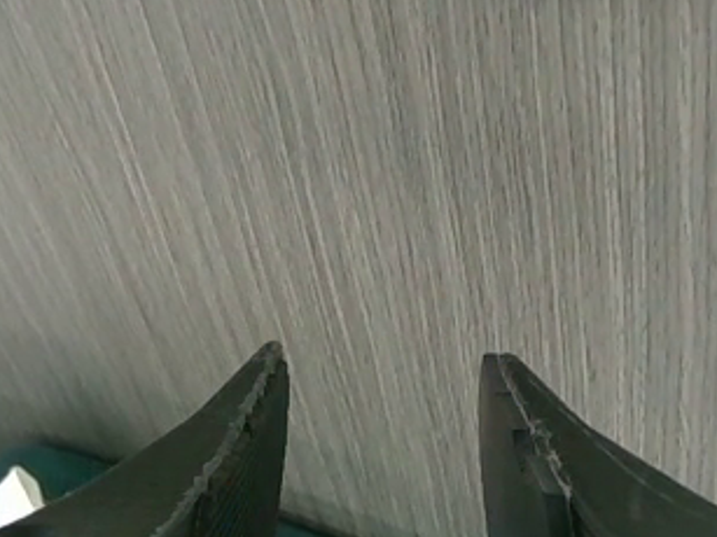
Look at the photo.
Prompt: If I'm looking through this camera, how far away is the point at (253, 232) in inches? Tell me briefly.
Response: Around 11.7 in.

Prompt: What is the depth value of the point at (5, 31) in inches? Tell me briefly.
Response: Its depth is about 11.6 in.

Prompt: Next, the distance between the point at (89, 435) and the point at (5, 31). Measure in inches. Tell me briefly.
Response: Somewhere around 8.7 in.

